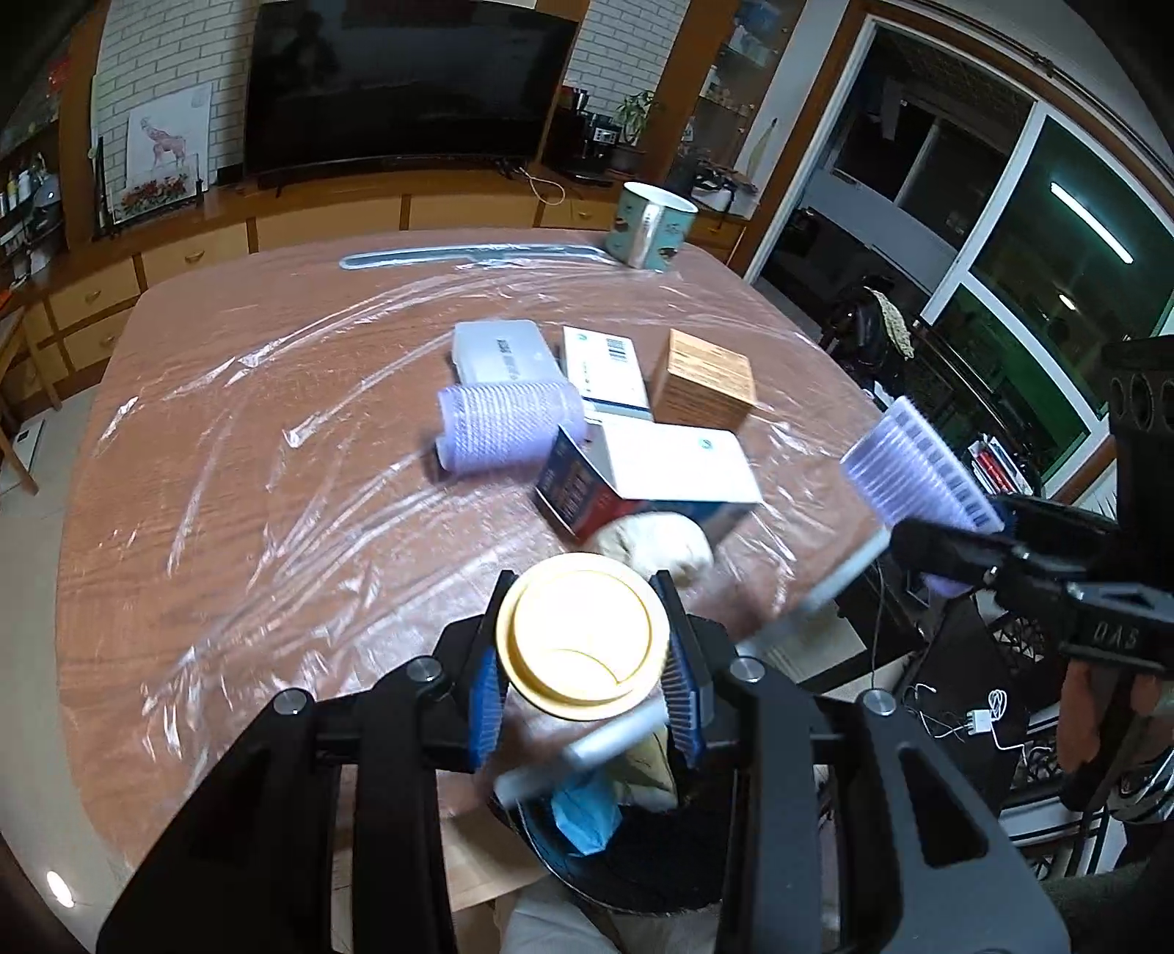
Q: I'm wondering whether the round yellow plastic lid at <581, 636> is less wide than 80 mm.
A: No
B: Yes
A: B: Yes
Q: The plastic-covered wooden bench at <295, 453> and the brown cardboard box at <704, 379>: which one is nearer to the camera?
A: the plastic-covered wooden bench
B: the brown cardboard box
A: A: the plastic-covered wooden bench
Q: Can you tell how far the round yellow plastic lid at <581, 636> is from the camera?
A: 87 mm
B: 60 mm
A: A: 87 mm
